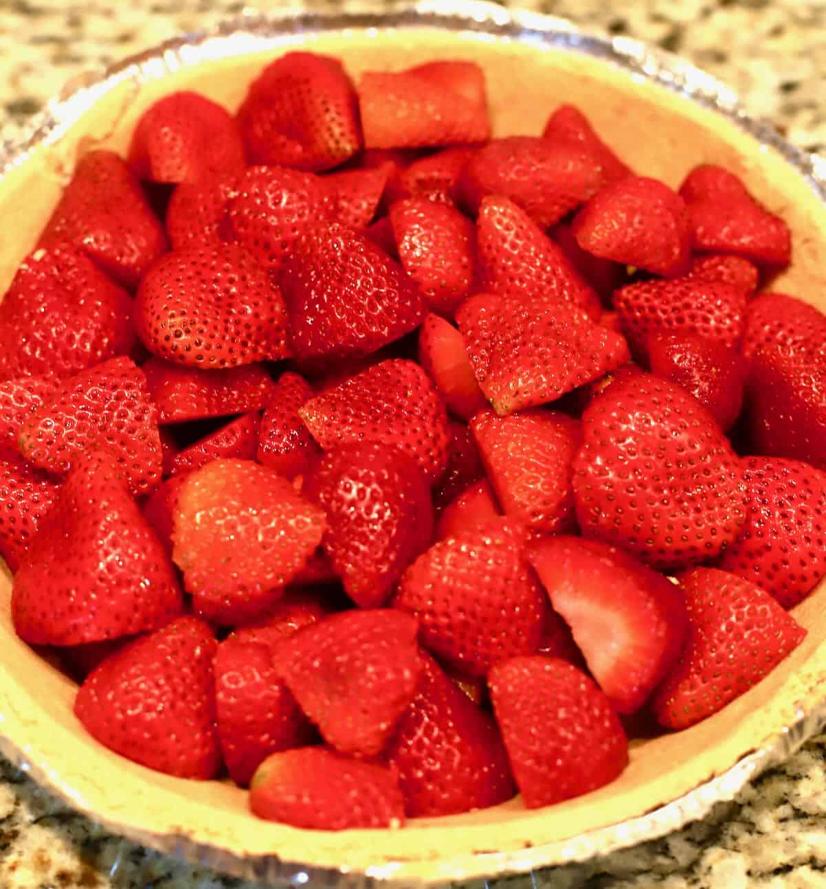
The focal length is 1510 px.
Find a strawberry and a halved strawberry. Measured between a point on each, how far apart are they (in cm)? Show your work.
Strawberry: pixel (657, 475), depth: about 30.4 cm
Halved strawberry: pixel (725, 643), depth: about 29.8 cm
Difference in the image plane: about 3.5 cm
Depth difference = 30.4 - 29.8 = 0.6 cm
Distance = sqrt(difference in the image plane^2 + depth difference^2) = sqrt(3.5^2 + 0.6^2) = 3.6 cm
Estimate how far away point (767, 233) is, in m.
0.37
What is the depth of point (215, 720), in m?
0.29
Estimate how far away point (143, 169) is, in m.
0.38
